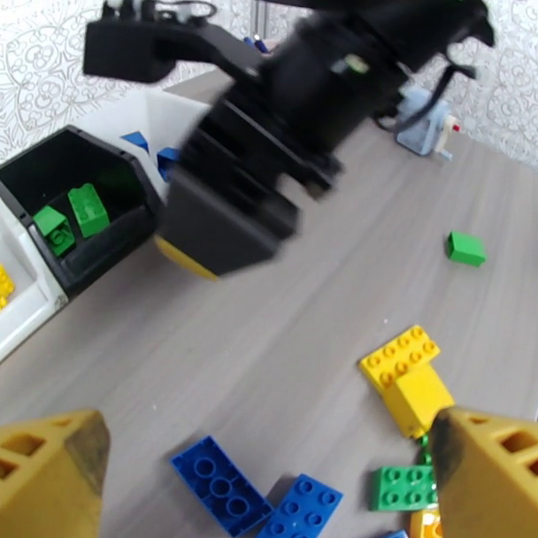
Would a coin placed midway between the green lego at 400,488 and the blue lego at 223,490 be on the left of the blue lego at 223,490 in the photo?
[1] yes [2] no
[2]
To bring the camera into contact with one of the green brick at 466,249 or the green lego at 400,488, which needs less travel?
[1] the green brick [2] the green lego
[2]
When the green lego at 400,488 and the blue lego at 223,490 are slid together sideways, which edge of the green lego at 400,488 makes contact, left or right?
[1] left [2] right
[1]
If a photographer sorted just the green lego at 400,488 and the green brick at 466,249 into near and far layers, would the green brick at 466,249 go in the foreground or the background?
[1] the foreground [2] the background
[2]
